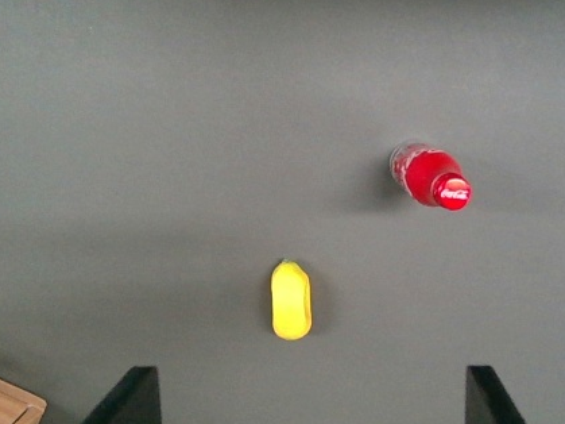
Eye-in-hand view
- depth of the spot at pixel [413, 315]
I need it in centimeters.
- Roughly 62.4 centimeters.
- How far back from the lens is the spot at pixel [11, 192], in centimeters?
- Roughly 61.6 centimeters.
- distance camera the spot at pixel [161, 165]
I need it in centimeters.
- Roughly 60.0 centimeters.
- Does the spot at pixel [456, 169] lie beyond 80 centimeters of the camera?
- No.
